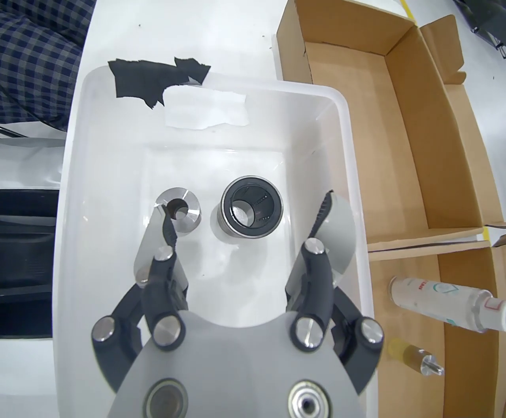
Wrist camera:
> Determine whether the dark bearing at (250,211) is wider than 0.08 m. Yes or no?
no
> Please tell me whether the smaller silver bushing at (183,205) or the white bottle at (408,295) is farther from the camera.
white bottle
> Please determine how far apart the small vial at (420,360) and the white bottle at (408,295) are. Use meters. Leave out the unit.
0.068
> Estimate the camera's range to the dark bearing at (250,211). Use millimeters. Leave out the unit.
203
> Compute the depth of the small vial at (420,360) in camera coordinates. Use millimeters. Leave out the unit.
178
